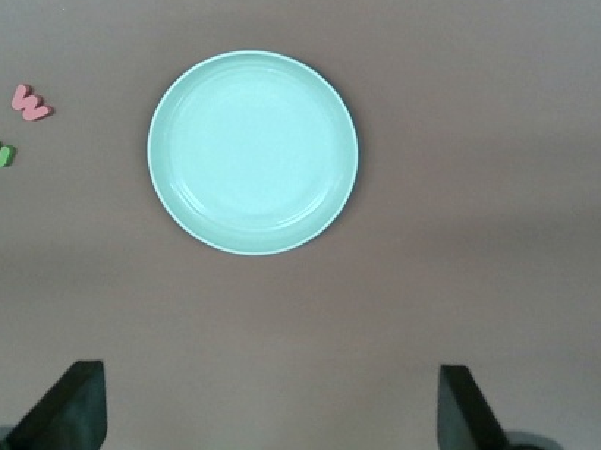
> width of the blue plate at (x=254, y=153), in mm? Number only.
197
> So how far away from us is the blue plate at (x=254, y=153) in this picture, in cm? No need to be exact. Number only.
56
